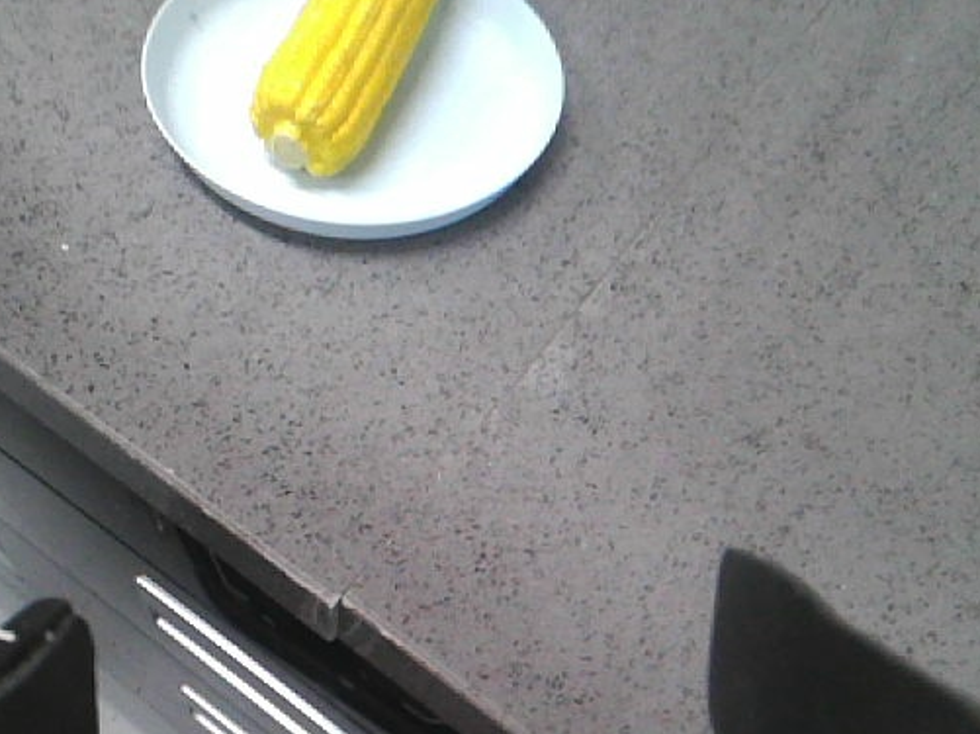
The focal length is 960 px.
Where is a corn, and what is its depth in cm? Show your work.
Location: (329, 79)
Opposite edges: (295, 21), (399, 76)
Size in the image = sqrt((399 - 295)**2 + (76 - 21)**2) = 118 px
Physical size ~ 4.8 cm
Distance from the camera = focal length * physical size / size in the image = 960 * 4.8 / 118 = 39.1 cm
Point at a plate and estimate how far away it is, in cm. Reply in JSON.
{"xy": [472, 112], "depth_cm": 43.9}
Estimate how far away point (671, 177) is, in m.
0.43
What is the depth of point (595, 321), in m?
0.39
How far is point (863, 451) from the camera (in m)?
0.36
